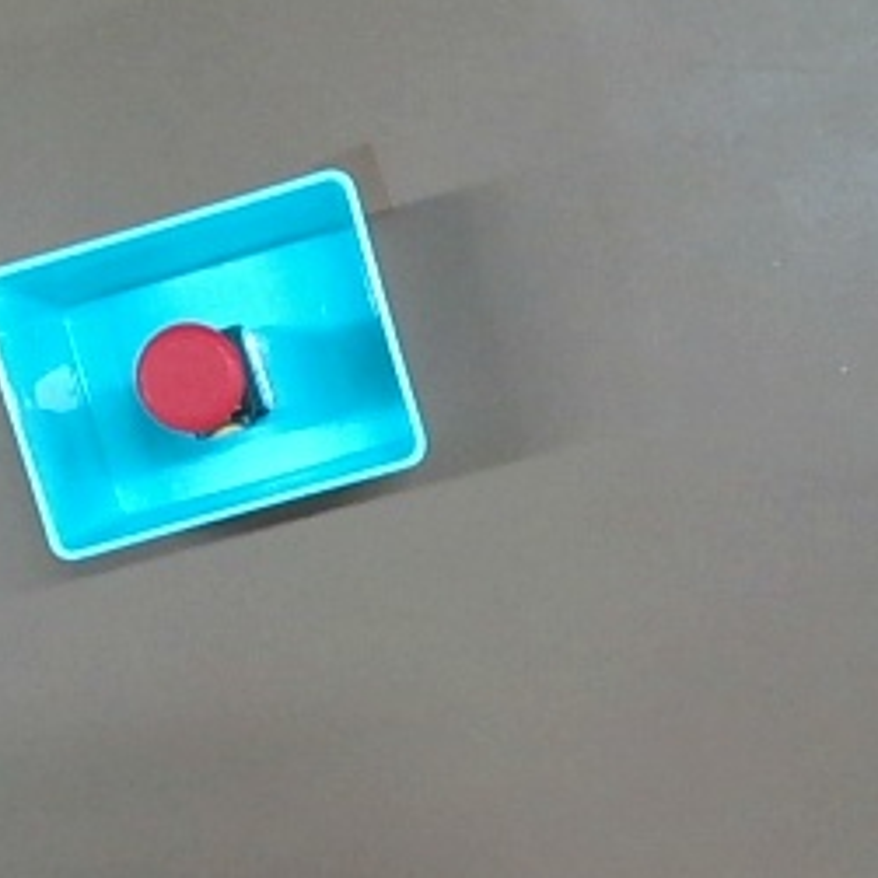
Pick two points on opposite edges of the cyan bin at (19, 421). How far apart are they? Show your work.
Real size ≈ 15.6 cm
Opposite edges: (12, 425), (391, 312)
Apparent size = √((391 − 12)² + (425 − 312)²) = 395 px
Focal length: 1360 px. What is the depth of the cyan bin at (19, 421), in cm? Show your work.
Depth = focal length × real size ÷ apparent size = 1360 × 15.6 ÷ 395 = 53.7 cm
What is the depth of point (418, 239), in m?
0.548
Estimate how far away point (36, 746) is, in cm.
58.2
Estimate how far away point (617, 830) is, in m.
0.578
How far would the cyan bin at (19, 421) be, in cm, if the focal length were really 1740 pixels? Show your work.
Depth = focal length × real size ÷ apparent size = 1740 × 15.6 ÷ 395 = 68.7 cm
